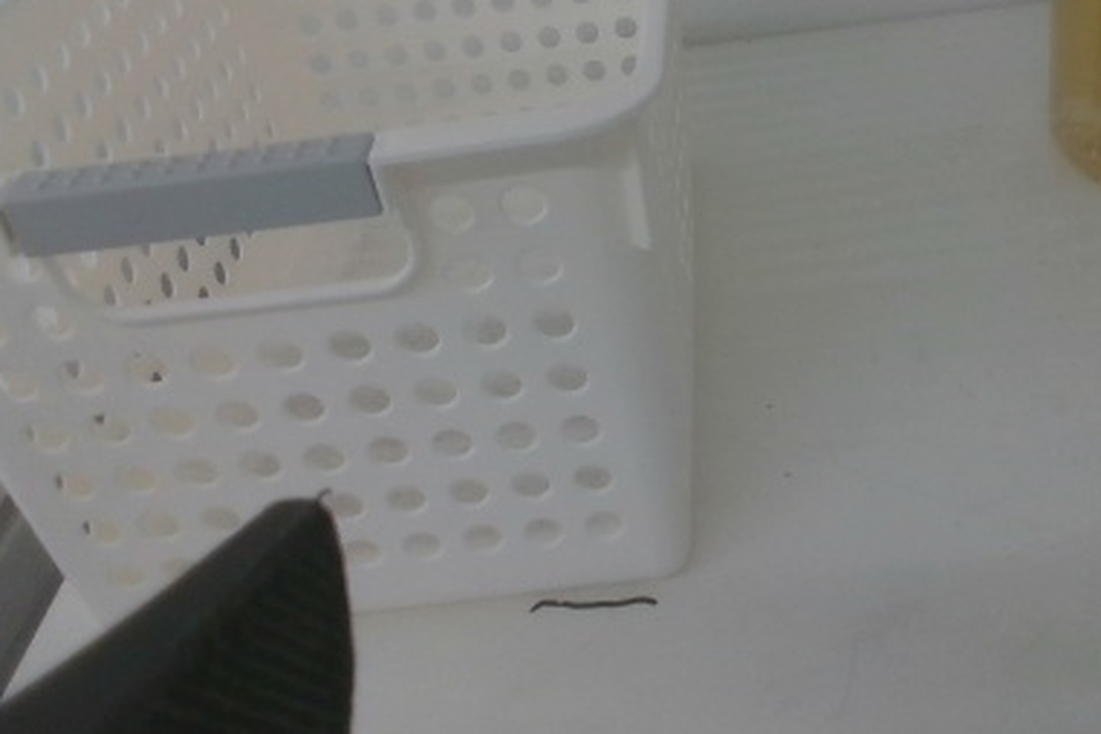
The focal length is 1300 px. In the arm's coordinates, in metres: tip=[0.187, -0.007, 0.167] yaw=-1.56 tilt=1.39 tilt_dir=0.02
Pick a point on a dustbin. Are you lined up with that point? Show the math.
Dustbin: at (475, 275)
Spot straight below the gripper: below the image
Error right in the image ~ -0.055 m
Error up in the image ~ 0.136 m
Image right, in the arm's axes = (cos(yaw), sin(yaw)) = (cos(-1.56), sin(-1.56)) = (0.011, -1.000)
Image up, in the arm's axes = (-sin(yaw), cos(yaw)) = (1.000, 0.011)
Move = error right * image right + error up * image up = -0.055 * (0.011, -1.000) + 0.136 * (1.000, 0.011) = (0.135, 0.056) m
Target = tip + move = (0.187, -0.007) + (0.135, 0.056) = (0.322, 0.049) m
Distance to move = sqrt(0.135**2 + 0.056**2) = 0.146 m
Lined up (within 0.02 m)? 0.146 >= 0.02, so no
